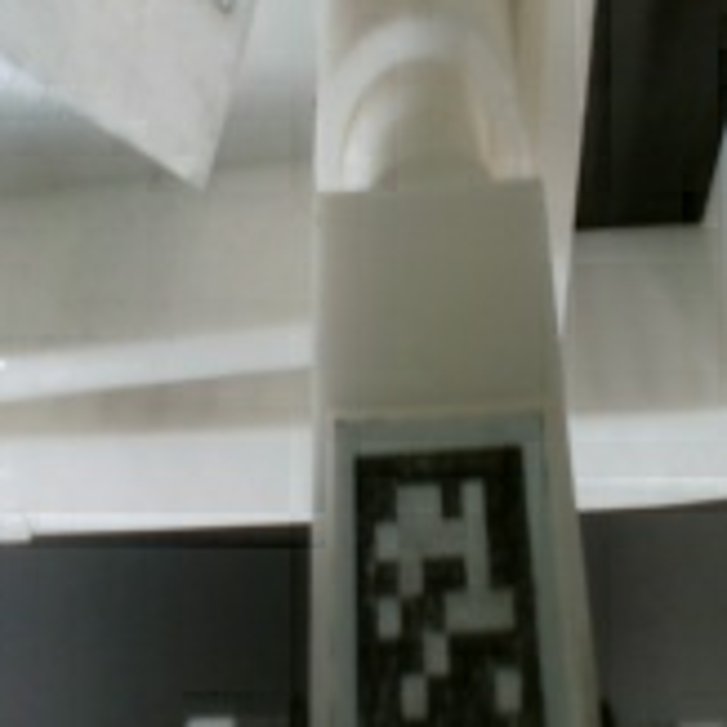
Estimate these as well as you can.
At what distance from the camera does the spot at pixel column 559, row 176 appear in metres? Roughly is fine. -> approx. 0.11 m
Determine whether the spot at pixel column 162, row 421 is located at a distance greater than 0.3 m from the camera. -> no
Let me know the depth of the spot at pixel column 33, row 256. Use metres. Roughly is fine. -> approx. 0.14 m
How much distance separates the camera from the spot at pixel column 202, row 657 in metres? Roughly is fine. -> approx. 0.26 m
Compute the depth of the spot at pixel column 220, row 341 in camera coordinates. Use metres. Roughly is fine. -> approx. 0.13 m
